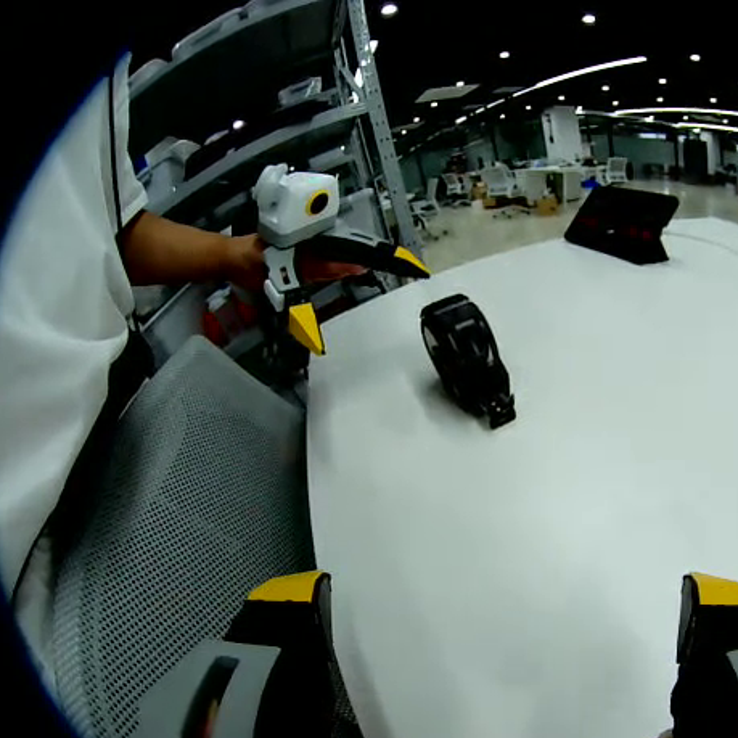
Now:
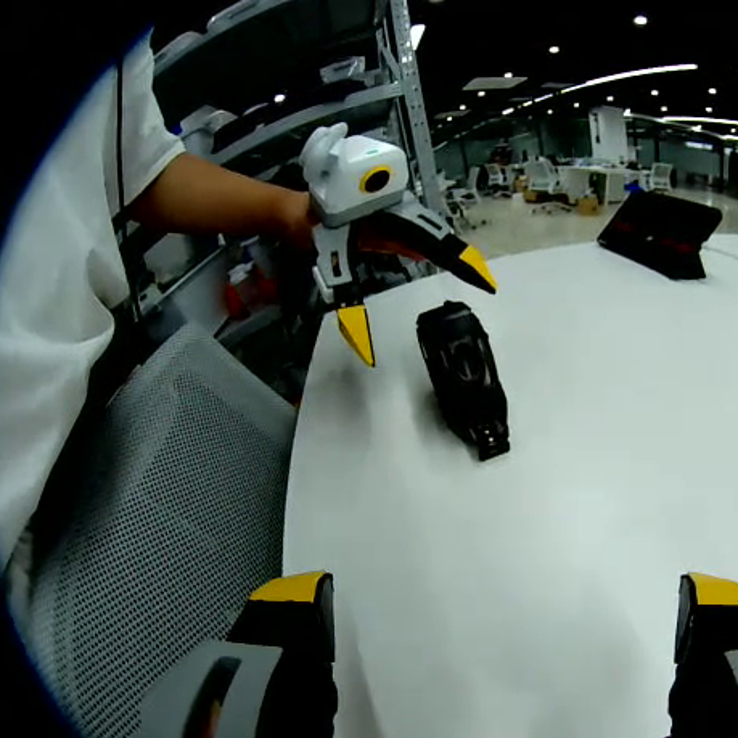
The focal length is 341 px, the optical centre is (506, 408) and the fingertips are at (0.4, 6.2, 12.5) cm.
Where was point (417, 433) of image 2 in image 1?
[424, 415]
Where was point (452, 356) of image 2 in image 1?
[459, 337]
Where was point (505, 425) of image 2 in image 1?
[509, 396]
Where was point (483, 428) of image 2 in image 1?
[490, 401]
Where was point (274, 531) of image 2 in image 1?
[299, 528]
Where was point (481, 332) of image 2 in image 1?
[481, 316]
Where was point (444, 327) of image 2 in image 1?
[448, 314]
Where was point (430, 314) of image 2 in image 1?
[432, 306]
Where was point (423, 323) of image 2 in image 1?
[427, 315]
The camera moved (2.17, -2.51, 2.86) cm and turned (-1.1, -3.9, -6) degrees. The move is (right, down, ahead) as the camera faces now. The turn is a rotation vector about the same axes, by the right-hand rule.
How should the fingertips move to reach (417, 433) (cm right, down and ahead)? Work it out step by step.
Same point in image 1: (424, 415)
Lens distortion: small
Corrected for the turn = (424, 415) rotated by (1.1, 3.9, 6) degrees = (448, 401)
Shift in y = 401 − 433 = -32 px
Pixels from centre = 401 − 408 = -7 px
Depth = (focal length × move down − pixels from centre × move ahead) ÷ shift = (341 × (-2.51) − (-7) × 2.86) ÷ (-32) = (-855.91 − (-20.02)) ÷ (-32) = -835.89 ÷ (-32) = 26.1 cm
Right of the camera ≈ -7.0 cm
Down from the camera ≈ 2.0 cm
Offset = (right, down, depth) − fingertips = (-7.0, 2.0, 26.1) − (0.4, 6.2, 12.5) = (-7.4, -4.2, 13.6) cm
Between the fingers? no
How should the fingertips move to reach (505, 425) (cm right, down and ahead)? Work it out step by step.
Same point in image 1: (509, 396)
Lens distortion: small
Corrected for the turn = (509, 396) rotated by (1.1, 3.9, 6) degrees = (534, 391)
Shift in y = 391 − 425 = -34 px
Pixels from centre = 391 − 408 = -17 px
Depth = (focal length × move down − pixels from centre × move ahead) ÷ shift = (341 × (-2.51) − (-17) × 2.86) ÷ (-34) = (-855.91 − (-48.62)) ÷ (-34) = -807.29 ÷ (-34) = 23.7 cm
Right of the camera = (x − centre x) × depth ÷ focal length = (505 − 506) × 23.7 ÷ 341 = -0.1 cm
Down from the camera = (y − centre y) × depth ÷ focal length = (425 − 408) × 23.7 ÷ 341 = 1.2 cm
Offset = (right, down, depth) − fingertips = (-0.1, 1.2, 23.7) − (0.4, 6.2, 12.5) = (-0.5, -5.0, 11.2) cm
Between the fingers? no
